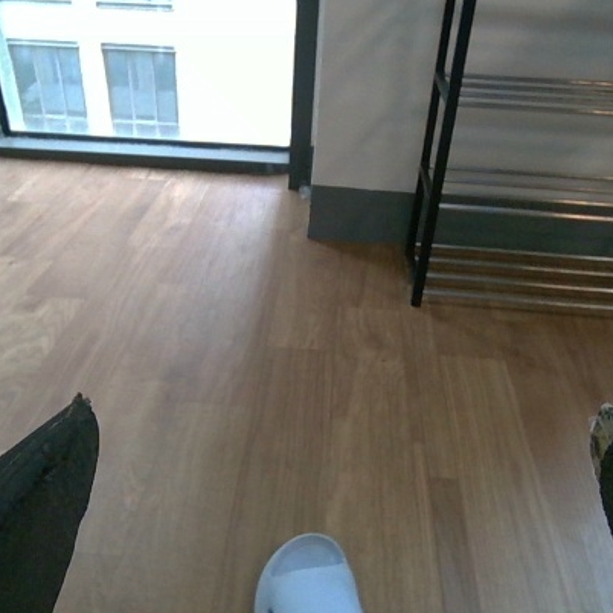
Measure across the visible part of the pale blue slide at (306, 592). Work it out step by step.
True size ≈ 9.5 cm
Endpoints: (256, 592), (356, 592)
Size in pixels = 356 − 256 = 100 px
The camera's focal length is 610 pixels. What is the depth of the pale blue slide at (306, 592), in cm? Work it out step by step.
Distance from the camera = focal length × true size / size in pixels = 610 × 9.5 / 100 = 58.0 cm
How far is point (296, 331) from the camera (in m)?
0.968
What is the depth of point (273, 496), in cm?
69.8
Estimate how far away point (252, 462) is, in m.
0.739
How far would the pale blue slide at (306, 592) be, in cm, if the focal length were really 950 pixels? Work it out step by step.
Distance from the camera = focal length × true size / size in pixels = 950 × 9.5 / 100 = 90.2 cm
